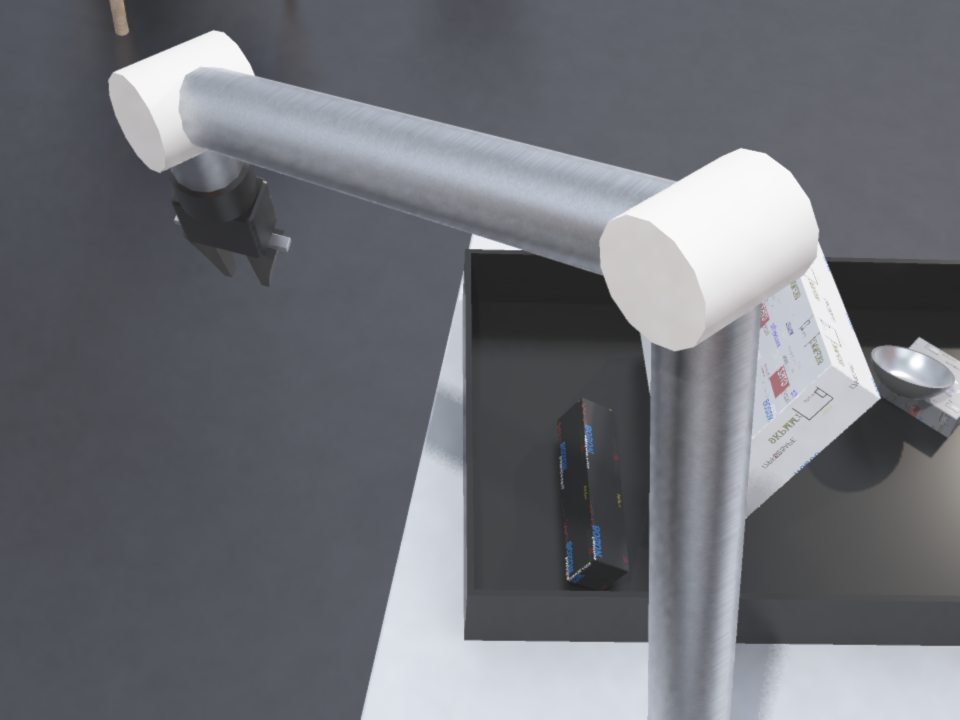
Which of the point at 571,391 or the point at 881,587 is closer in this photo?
the point at 881,587

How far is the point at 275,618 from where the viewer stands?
2.062m

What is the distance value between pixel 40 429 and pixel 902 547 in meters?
1.499

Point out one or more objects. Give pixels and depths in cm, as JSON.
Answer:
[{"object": "box", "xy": [592, 496], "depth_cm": 122.4}]

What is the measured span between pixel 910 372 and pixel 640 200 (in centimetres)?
84.0

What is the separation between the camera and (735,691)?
45.95 inches

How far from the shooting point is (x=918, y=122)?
288.2 centimetres

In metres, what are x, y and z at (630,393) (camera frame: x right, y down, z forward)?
(0.149, 0.033, 1.369)

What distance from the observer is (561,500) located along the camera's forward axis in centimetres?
128.2

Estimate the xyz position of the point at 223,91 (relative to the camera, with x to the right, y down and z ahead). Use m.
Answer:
(-0.147, -0.154, 0.791)

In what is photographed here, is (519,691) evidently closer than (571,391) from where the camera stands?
Yes

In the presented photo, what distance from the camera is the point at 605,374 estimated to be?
1384mm

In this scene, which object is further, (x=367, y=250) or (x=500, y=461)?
(x=367, y=250)

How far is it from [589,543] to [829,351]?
0.270 metres

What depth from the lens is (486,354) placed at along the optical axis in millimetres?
1394

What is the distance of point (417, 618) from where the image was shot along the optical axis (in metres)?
1.199

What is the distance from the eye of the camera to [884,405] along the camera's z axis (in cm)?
137.4

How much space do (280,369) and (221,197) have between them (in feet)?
4.860
